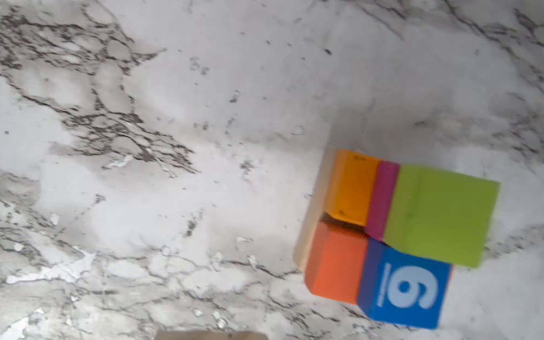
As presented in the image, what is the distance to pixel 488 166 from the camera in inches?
8.22

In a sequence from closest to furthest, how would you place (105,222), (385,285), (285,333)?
1. (385,285)
2. (105,222)
3. (285,333)

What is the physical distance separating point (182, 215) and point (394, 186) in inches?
3.92

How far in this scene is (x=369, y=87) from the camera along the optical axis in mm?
193

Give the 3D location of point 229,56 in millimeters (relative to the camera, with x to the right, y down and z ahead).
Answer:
(-22, -52, 180)

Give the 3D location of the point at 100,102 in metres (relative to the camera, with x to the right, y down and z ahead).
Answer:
(-0.086, -0.031, 0.170)

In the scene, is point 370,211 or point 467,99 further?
point 467,99

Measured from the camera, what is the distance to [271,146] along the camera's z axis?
0.19m

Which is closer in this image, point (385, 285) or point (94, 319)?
point (385, 285)

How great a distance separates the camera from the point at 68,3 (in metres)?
0.16

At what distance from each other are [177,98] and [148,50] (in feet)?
0.08

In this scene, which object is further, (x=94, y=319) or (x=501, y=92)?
(x=501, y=92)

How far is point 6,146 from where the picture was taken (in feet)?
0.54

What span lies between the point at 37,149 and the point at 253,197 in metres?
0.11

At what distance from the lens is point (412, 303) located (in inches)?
6.22

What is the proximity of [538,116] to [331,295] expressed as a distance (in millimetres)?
139

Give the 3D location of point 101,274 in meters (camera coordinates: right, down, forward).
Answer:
(-0.090, 0.051, 0.178)

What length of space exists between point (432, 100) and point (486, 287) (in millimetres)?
99

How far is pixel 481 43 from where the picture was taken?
0.660ft

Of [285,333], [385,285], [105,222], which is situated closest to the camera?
[385,285]

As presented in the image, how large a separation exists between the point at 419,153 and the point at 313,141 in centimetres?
5.5

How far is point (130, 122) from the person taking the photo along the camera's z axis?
17.4 centimetres

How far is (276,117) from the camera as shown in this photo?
7.35 inches
